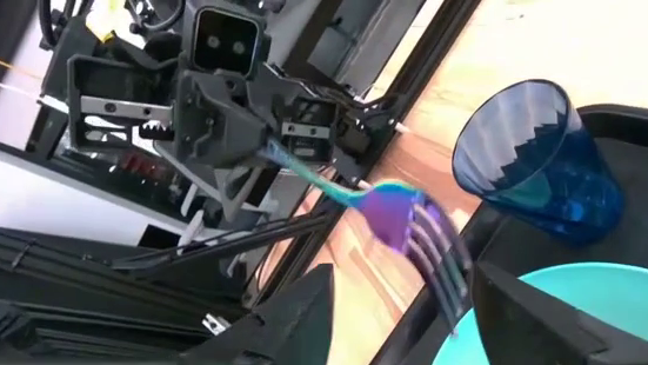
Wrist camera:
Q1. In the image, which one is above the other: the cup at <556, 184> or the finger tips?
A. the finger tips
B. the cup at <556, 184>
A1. B

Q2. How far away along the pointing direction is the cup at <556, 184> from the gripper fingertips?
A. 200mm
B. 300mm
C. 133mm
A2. C

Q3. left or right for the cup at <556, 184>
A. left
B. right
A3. B

